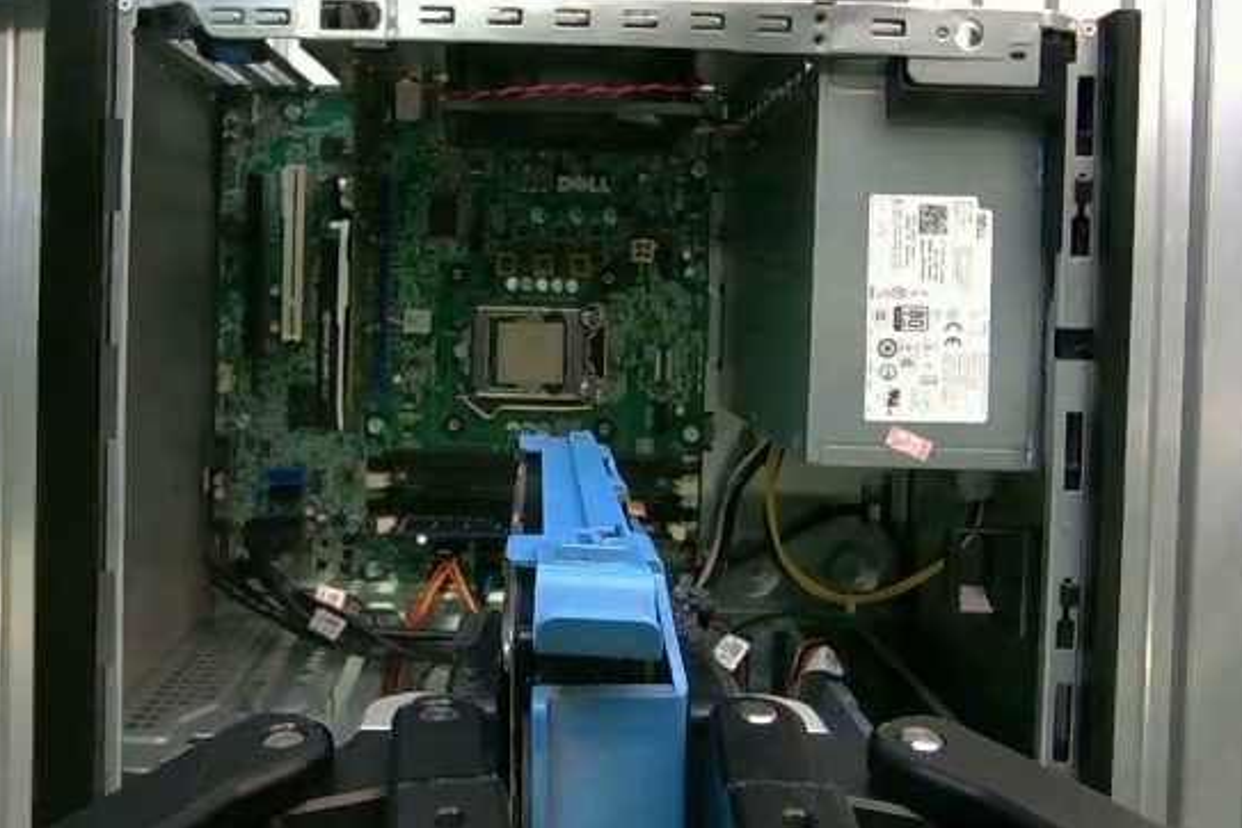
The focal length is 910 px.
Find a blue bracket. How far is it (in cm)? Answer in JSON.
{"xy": [595, 584], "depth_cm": 13.4}
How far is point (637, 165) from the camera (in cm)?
44.9
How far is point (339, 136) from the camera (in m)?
0.449
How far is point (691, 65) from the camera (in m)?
0.309
